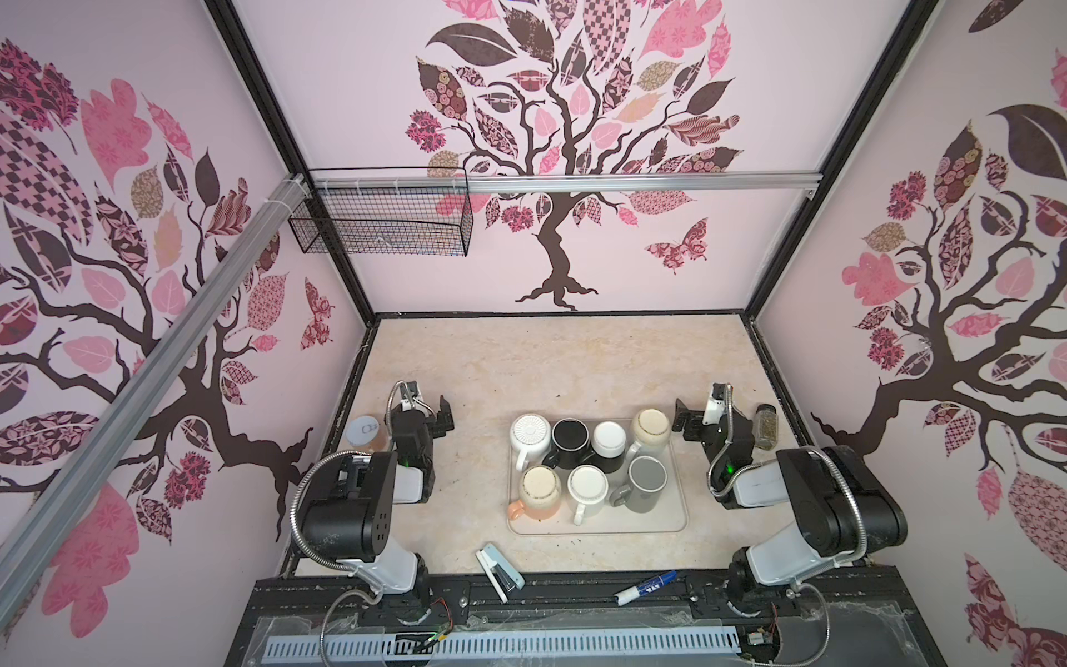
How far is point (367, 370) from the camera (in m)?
1.108
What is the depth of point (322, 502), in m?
0.474
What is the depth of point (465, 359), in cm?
113.5
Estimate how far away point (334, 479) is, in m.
0.496
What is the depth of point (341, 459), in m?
0.518
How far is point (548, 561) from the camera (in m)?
0.799
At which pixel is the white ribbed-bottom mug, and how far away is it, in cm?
(530, 434), 87.9 cm
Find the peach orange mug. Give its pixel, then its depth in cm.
(541, 486), 80.1 cm
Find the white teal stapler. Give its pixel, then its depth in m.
(505, 578), 0.762 m
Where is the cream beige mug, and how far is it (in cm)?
(650, 427), 88.9 cm
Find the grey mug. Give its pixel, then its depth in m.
(648, 476), 0.792 m
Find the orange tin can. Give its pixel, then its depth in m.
(369, 433), 0.918 m
